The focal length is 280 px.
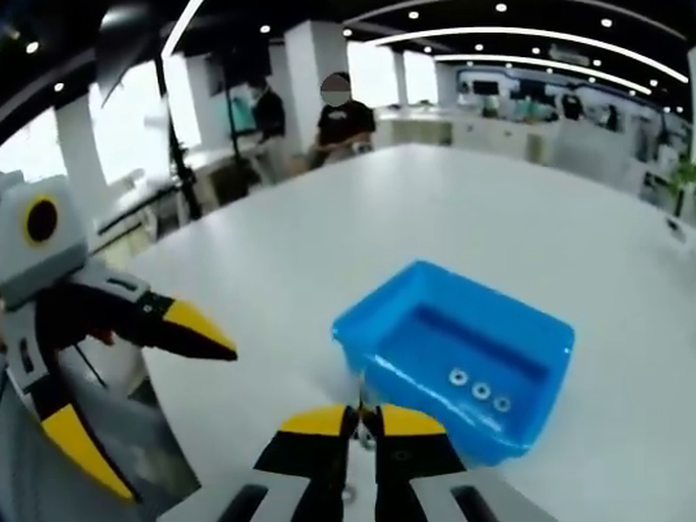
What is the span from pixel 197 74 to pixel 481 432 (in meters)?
4.689

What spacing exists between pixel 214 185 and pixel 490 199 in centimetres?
267.1

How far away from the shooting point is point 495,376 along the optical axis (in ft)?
0.650

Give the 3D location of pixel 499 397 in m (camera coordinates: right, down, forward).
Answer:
(0.122, 0.110, 0.178)

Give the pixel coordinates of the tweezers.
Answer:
(360, 397)

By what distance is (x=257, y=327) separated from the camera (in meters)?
0.294

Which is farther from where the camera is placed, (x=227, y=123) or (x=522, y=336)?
(x=227, y=123)

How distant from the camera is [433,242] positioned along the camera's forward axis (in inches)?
15.82

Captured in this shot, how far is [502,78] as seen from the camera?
386.6cm

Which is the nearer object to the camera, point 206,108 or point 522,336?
point 522,336

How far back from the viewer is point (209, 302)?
13.52 inches

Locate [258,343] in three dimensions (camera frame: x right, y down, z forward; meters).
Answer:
(-0.096, 0.087, 0.275)

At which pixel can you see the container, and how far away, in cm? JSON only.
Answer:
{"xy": [452, 359], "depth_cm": 22.3}

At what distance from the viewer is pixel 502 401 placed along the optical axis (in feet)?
0.576

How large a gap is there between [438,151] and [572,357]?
3.160 feet

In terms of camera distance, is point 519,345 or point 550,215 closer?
point 519,345

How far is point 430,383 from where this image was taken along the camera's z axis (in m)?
0.207

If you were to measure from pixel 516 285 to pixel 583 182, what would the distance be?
718mm

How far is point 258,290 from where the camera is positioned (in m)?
0.352
